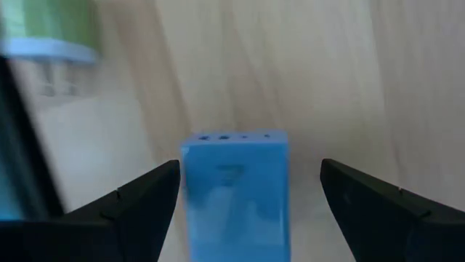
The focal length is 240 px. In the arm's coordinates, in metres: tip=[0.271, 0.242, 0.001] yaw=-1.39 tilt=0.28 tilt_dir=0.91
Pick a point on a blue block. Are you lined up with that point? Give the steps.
Blue block: at (234, 191)
Spot straight below the gripper: (254, 169)
Error right in the picture ≈ -0.006 m
Error up in the picture ≈ -0.005 m
Picture right, in the arm's axes = (cos(yaw), sin(yaw)) = (cos(-1.39), sin(-1.39)) = (0.180, -0.984)
Picture up, in the arm's axes = (-sin(yaw), cos(yaw)) = (0.984, 0.180)
Move = error right * picture right + error up * picture up = -0.006 * (0.180, -0.984) + (-0.005) * (0.984, 0.180) = (-0.006, 0.005) m
New position = tip + move = (0.271, 0.242) + (-0.006, 0.005) = (0.265, 0.247) m
Length of the move = sqrt((-0.006)^2 + 0.005^2) = 0.008 m
Lined up (within 0.02 m)? 0.008 < 0.02, so yes
